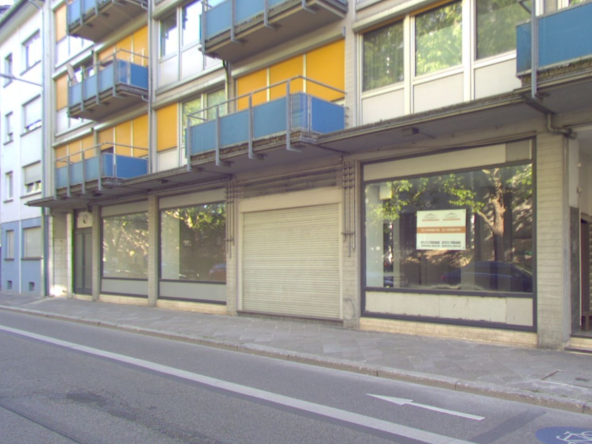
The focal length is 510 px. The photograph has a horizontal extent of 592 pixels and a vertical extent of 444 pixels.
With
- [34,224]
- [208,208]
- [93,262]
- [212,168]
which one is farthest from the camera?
[34,224]

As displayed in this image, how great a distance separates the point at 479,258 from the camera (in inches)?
556

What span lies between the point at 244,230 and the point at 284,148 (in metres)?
3.57

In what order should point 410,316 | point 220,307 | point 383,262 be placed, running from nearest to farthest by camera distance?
1. point 410,316
2. point 383,262
3. point 220,307

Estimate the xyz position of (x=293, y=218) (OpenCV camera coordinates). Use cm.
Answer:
(-4, -7, 1186)

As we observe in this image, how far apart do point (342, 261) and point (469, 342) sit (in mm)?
3216

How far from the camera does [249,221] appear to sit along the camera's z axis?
13.0 meters

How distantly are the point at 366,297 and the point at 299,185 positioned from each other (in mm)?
3001

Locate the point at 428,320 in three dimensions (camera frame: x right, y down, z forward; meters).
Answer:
(2.44, 1.74, 9.12)

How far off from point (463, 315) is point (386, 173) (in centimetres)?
307

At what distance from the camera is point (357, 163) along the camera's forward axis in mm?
10478

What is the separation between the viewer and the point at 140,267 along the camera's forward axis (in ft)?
65.7

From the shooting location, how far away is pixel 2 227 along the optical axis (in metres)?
26.8

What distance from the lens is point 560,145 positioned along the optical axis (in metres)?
7.59

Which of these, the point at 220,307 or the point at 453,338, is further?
the point at 220,307

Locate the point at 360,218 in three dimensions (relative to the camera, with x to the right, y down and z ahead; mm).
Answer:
(1317, -67, 10391)

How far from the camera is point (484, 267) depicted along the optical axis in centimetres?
1432

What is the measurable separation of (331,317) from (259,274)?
252 centimetres

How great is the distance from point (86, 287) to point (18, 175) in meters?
8.73

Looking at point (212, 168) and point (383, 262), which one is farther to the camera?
point (212, 168)

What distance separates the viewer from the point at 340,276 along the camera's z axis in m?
10.7

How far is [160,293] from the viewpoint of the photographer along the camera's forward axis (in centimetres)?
1590

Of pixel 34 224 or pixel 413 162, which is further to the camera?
pixel 34 224
